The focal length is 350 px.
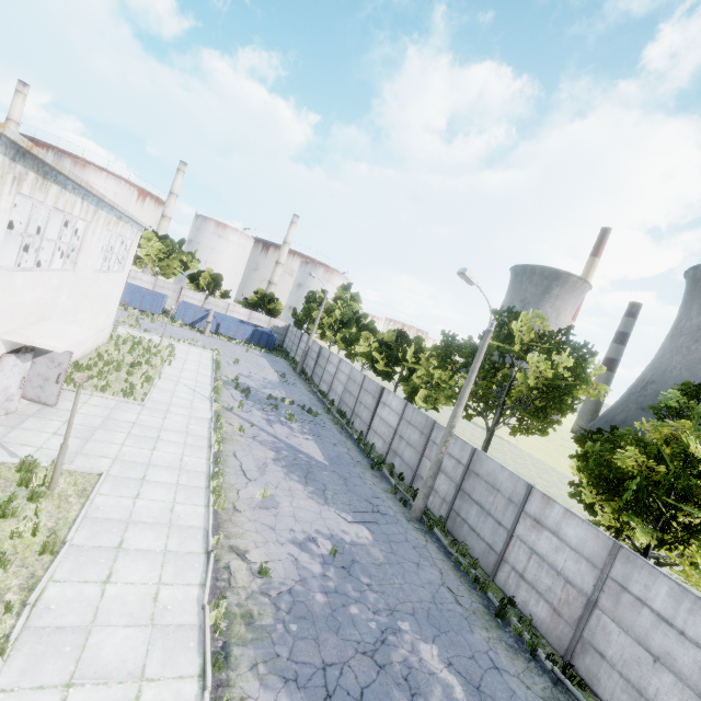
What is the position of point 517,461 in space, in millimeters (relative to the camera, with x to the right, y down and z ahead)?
(16129, 10735, 33844)

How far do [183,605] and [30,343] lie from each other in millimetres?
8709

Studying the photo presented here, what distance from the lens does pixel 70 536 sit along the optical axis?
25.9 ft

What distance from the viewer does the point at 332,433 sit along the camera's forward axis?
72.3 ft

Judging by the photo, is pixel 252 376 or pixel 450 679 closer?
pixel 450 679

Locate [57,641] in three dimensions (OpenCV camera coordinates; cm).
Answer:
(-500, 497, 598)

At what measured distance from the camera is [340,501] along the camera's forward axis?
1410cm

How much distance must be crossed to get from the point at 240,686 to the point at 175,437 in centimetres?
980

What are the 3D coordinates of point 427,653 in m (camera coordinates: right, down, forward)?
(1.87, 7.33, 8.48)

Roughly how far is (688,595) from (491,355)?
46.6ft

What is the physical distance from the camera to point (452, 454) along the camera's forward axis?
1589 centimetres

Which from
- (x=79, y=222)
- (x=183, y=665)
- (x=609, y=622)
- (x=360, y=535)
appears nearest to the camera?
(x=183, y=665)

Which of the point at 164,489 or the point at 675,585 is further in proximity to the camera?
the point at 164,489

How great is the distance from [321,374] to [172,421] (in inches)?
752

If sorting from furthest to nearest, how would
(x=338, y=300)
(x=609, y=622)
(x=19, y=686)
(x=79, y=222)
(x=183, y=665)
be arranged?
(x=338, y=300), (x=79, y=222), (x=609, y=622), (x=183, y=665), (x=19, y=686)

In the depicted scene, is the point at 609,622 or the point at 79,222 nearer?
the point at 609,622

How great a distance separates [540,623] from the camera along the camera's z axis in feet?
35.2

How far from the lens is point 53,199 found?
10523 mm

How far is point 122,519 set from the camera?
9.09m

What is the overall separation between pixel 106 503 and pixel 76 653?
4152 millimetres

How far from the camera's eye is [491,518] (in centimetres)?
1326

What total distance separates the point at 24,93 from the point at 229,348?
6354 cm

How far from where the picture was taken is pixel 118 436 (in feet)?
42.1
